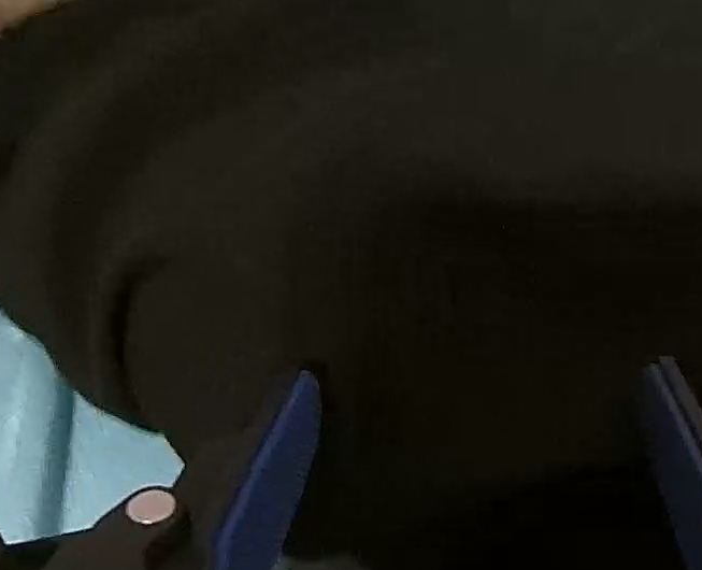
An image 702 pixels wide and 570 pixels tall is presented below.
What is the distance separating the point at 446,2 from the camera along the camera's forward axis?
183mm

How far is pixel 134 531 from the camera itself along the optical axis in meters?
0.077

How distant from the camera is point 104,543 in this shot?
7.5 centimetres

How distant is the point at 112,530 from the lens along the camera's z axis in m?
0.077

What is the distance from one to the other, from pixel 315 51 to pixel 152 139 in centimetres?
5.3

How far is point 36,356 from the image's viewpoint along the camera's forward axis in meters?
0.207

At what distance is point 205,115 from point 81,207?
42 mm

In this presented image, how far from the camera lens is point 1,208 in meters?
0.181

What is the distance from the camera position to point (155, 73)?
0.176m

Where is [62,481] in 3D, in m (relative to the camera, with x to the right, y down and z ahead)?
(-0.090, 0.060, 0.184)

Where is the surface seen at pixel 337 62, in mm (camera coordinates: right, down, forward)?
(-5, -61, 179)

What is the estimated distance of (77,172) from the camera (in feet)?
0.549

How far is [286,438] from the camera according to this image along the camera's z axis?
0.331ft

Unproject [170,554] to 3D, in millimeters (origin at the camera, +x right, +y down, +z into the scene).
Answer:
(-23, 33, 76)

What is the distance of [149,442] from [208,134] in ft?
0.284
